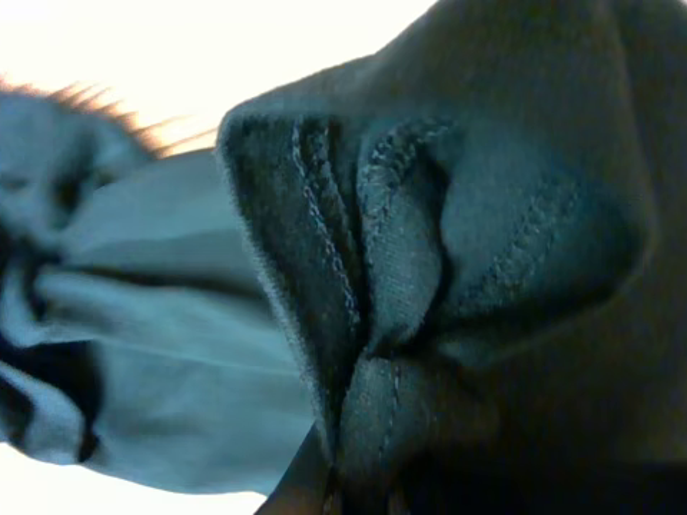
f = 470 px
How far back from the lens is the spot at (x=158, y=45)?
7.7 inches

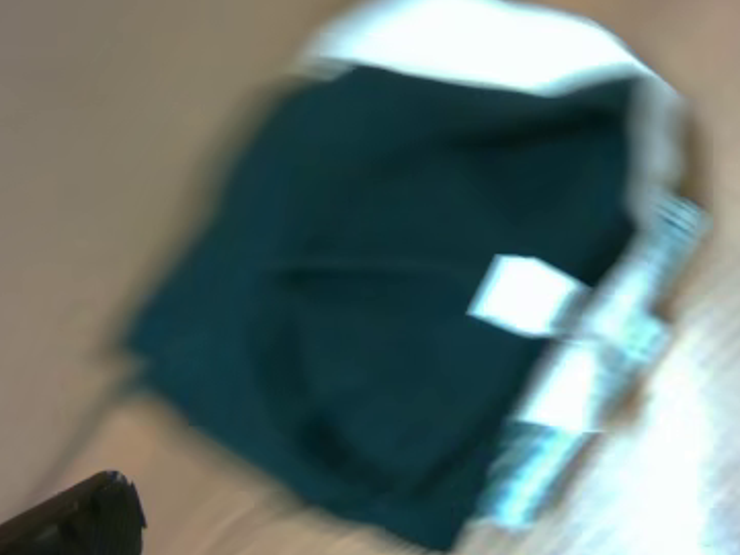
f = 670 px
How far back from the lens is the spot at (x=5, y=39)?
12.9 inches

